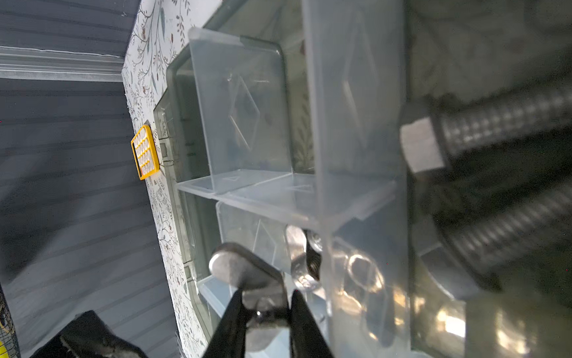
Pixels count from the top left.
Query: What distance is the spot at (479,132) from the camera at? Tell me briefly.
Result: Depth: 2.5 in.
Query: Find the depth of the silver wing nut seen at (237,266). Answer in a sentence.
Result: It's roughly 3.5 in from the lens.
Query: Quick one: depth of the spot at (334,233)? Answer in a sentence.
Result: That's 2.4 in.
